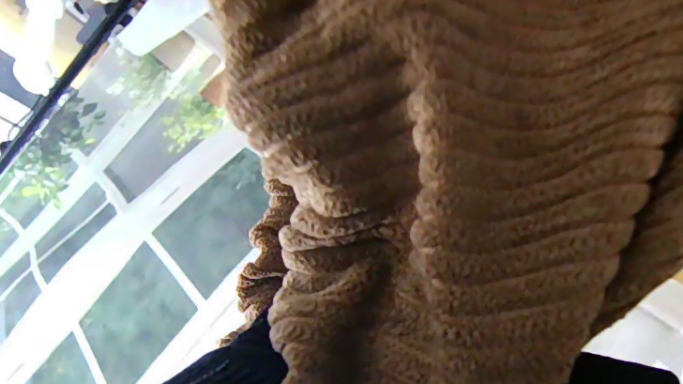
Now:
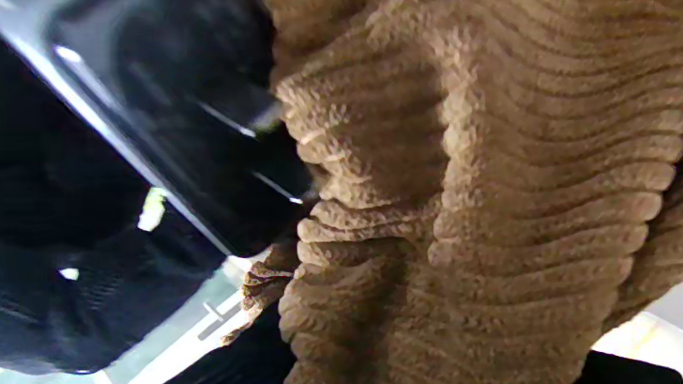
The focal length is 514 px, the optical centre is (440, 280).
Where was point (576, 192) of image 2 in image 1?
moved
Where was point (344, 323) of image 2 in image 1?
moved
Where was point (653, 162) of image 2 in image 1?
moved
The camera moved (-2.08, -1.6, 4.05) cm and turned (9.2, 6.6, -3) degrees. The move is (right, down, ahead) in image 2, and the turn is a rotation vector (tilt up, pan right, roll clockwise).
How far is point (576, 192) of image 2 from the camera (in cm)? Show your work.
In image 1: it moved, so can't triangulate
Estimated depth ≈ 7.0 cm
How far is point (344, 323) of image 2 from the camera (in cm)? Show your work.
In image 1: it moved, so can't triangulate
Estimated depth ≈ 7.4 cm
